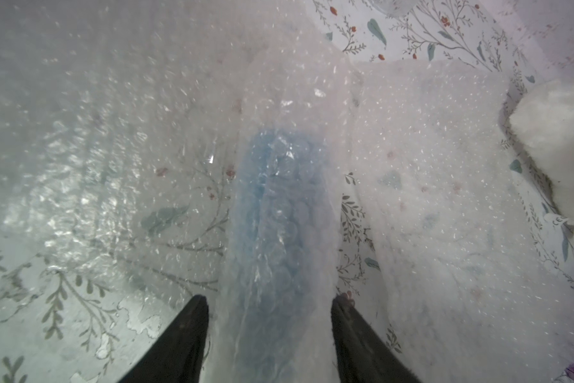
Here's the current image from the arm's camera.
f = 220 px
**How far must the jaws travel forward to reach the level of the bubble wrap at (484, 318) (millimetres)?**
85 millimetres

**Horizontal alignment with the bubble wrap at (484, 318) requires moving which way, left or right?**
right

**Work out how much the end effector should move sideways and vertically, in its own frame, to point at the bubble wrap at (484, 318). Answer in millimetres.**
227 millimetres right; 130 millimetres down

